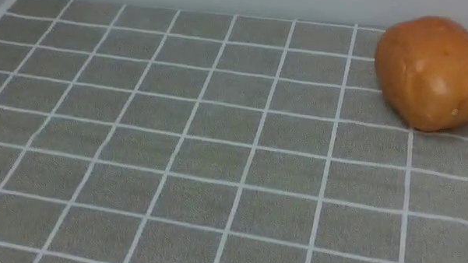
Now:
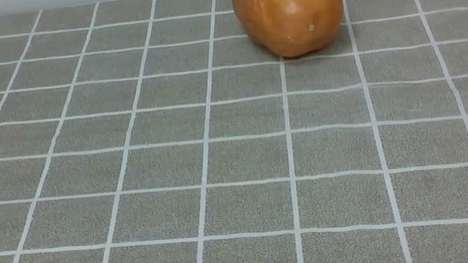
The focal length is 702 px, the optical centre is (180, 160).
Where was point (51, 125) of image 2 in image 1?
[171, 140]
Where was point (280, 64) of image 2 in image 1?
[409, 134]
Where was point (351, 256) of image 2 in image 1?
out of view
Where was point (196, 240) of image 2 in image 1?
out of view
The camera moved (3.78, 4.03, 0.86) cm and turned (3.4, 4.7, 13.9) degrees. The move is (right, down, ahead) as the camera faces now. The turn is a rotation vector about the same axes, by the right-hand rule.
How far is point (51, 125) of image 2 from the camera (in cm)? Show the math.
Match in image 1: (171, 140)
Lens distortion: small
With the camera's turn undone = (171, 140) rotated by (-3.4, -4.7, -13.9) degrees = (114, 191)
Shift in y = 191 - 125 = 66 px
Pixels from centre = 191 - 160 = 31 px
Depth = (focal length × move down - pixels from centre × move ahead) / shift = (702 × 4.03 - 31 × 0.86) / 66 = (2829.06 - 26.66) / 66 = 2802.4 / 66 = 42.5 cm
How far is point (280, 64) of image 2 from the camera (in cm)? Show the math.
Match in image 1: (409, 134)
Lens distortion: small
With the camera's turn undone = (409, 134) rotated by (-3.4, -4.7, -13.9) degrees = (339, 129)
Shift in y = 129 - 64 = 65 px
Pixels from centre = 129 - 160 = -31 px
Depth = (focal length × move down - pixels from centre × move ahead) / shift = (702 × 4.03 - (-31) × 0.86) / 65 = (2829.06 - (-26.66)) / 65 = 2855.72 / 65 = 43.9 cm
